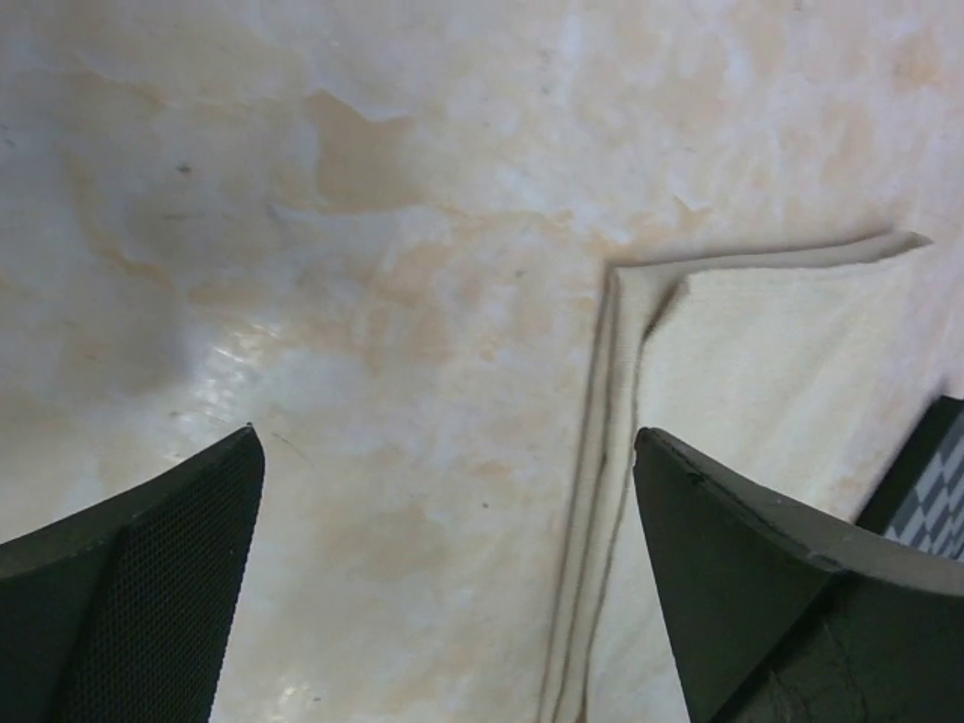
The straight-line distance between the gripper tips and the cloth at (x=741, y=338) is 9 inches.
